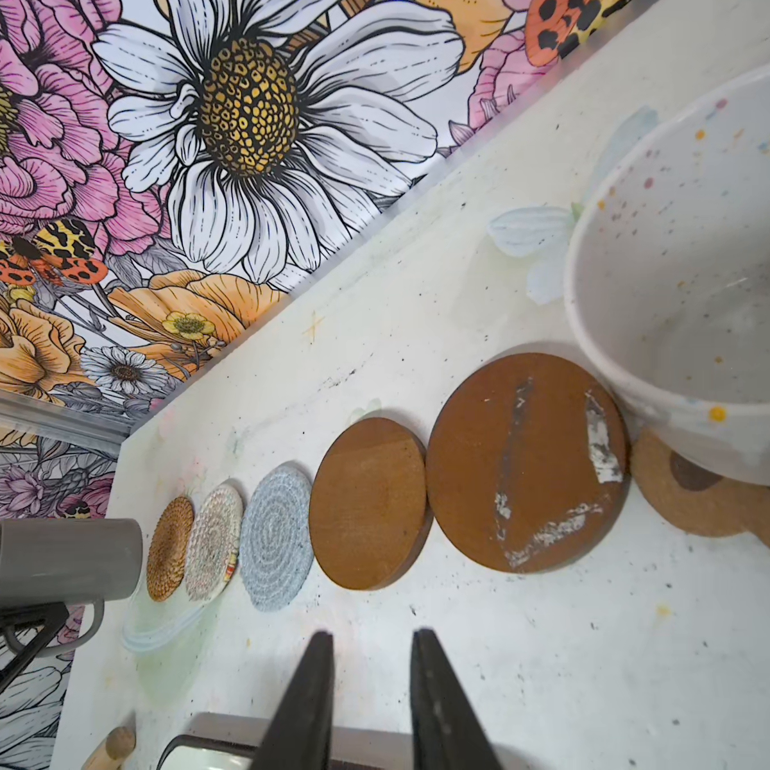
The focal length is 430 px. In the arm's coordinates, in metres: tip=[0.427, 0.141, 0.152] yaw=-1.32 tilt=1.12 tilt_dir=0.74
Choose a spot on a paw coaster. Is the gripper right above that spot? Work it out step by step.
Paw coaster: pixel (699, 505)
Where the gripper would land: (596, 641)
Error right in the image ≈ 0.052 m
Error up in the image ≈ 0.046 m
Image right, in the arm's axes = (cos(yaw), sin(yaw)) = (cos(-1.32), sin(-1.32)) = (0.248, -0.969)
Image up, in the arm's axes = (-sin(yaw), cos(yaw)) = (0.969, 0.248)
Move = error right × image right + error up × image up = 0.052 × (0.248, -0.969) + 0.046 × (0.969, 0.248) = (0.057, -0.039) m
Goal = tip + move = (0.427, 0.141) + (0.057, -0.039) = (0.484, 0.102) m
Distance to move = √(0.057² + (-0.039)²) = 0.069 m
Lined up (within 0.02 m)? 0.069 ≥ 0.02, so no
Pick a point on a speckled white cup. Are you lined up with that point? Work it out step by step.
Speckled white cup: pixel (766, 266)
Where the gripper would land: (596, 641)
Error right in the image ≈ 0.097 m
Error up in the image ≈ 0.122 m
Image right, in the arm's axes = (cos(yaw), sin(yaw)) = (cos(-1.32), sin(-1.32)) = (0.248, -0.969)
Image up, in the arm's axes = (-sin(yaw), cos(yaw)) = (0.969, 0.248)
Move = error right × image right + error up × image up = 0.097 × (0.248, -0.969) + 0.122 × (0.969, 0.248) = (0.142, -0.064) m
Goal = tip + move = (0.427, 0.141) + (0.142, -0.064) = (0.569, 0.077) m
Distance to move = √(0.142² + (-0.064)²) = 0.156 m
Lined up (within 0.02 m)? 0.156 ≥ 0.02, so no
